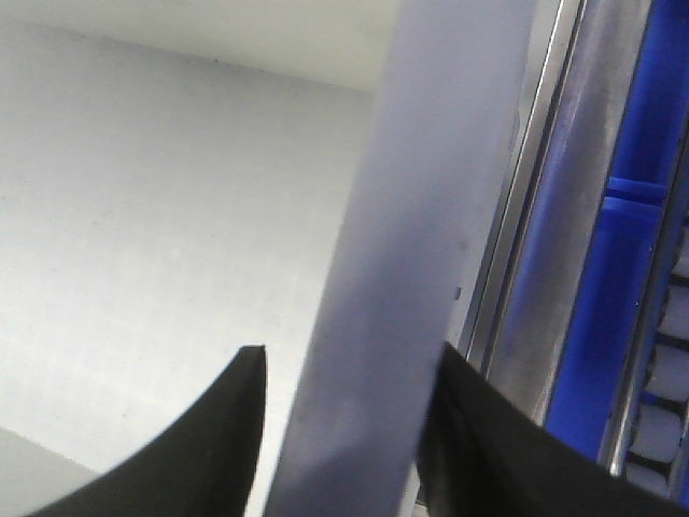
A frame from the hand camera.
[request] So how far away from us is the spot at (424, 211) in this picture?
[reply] Roughly 8.1 cm
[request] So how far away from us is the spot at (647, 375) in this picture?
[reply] Roughly 31.8 cm
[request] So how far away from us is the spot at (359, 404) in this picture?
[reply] Roughly 8.7 cm
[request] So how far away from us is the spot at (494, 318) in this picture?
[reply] Roughly 30.4 cm
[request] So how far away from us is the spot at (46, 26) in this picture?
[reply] Roughly 34.7 cm
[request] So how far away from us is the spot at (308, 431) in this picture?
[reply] Roughly 8.3 cm
